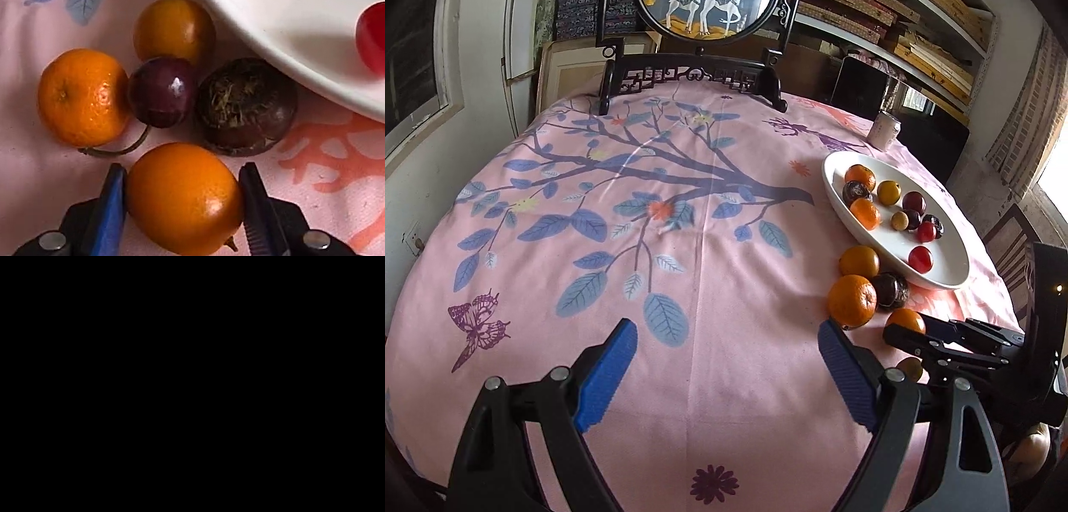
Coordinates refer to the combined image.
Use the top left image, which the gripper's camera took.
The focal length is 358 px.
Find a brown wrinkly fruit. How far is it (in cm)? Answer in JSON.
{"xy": [246, 107], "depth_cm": 12.6}
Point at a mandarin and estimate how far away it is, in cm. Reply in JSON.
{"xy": [84, 96], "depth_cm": 13.0}
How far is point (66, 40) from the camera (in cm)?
19.3
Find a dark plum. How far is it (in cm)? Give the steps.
Pixel: (163, 92)
Opposite edges: (159, 128), (166, 56)
Span in the image = √((166 − 159)² + (128 − 56)²) = 72 px
True span ≈ 2.6 cm
Depth = focal length × true span ÷ span in the image = 358 × 2.6 ÷ 72 = 12.9 cm
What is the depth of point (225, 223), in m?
0.102
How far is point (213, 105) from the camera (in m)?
0.131
